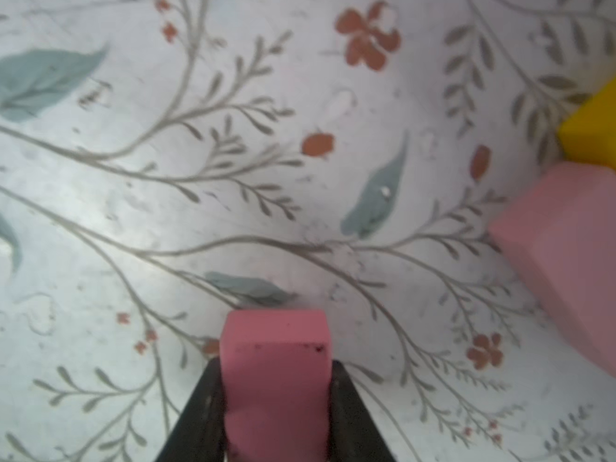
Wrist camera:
How much should the end effector move right or left, up or down, and forward or back to get to the small pink block at (275, 344)?
Answer: left 0.1 cm, up 2.5 cm and back 0.9 cm
